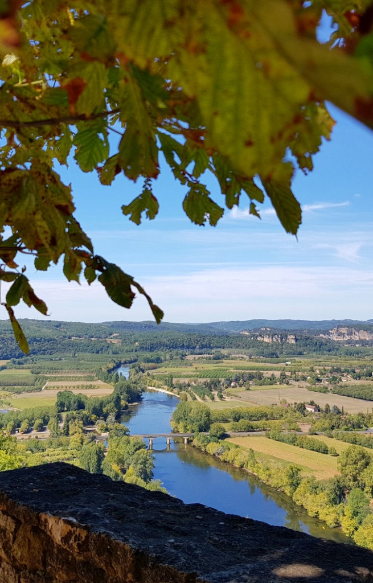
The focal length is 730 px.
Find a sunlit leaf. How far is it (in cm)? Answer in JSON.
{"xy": [17, 331], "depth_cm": 108.2}
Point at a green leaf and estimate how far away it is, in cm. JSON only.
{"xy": [138, 135], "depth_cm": 105.1}
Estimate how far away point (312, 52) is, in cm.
102.9
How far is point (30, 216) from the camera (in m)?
1.064
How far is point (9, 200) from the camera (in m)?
1.065
